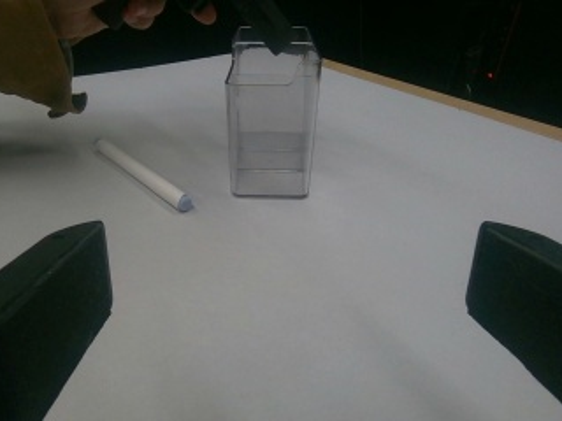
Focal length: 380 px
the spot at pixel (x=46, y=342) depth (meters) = 0.062
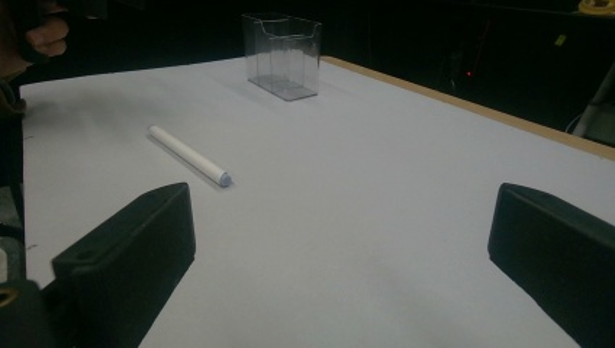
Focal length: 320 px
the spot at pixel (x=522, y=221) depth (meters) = 0.074
